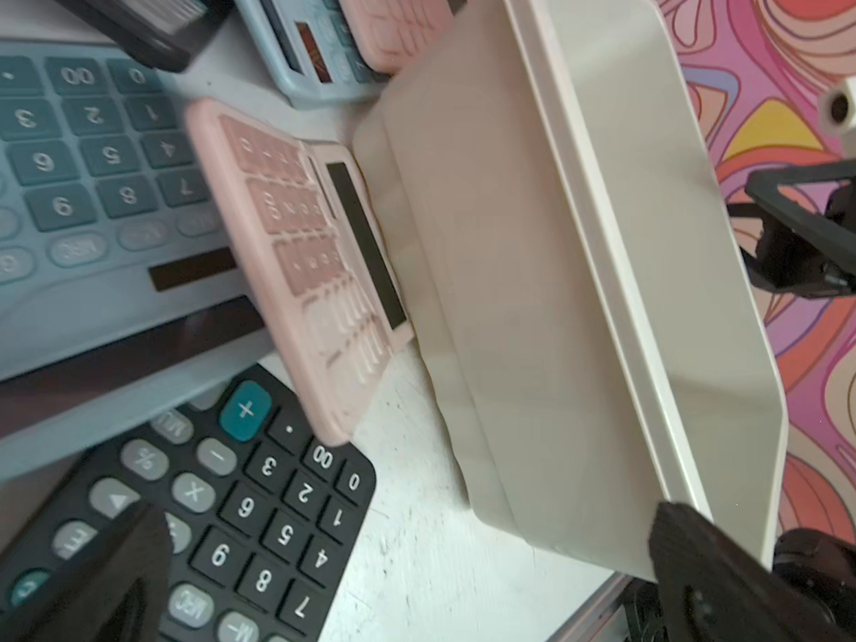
### Quick one: lateral offset from the jaws to the pink calculator seen at <288, 185>?
left 5.9 cm

### What's the camera's distance to the pink calculator seen at <288, 185>?
18.5 cm

### Tell the distance of the fingers tips to the black calculator seen at <264, 497>.
13.1 cm

### Does the hand have to go higher or lower in its camera image to point at the pink calculator seen at <288, 185>?
up

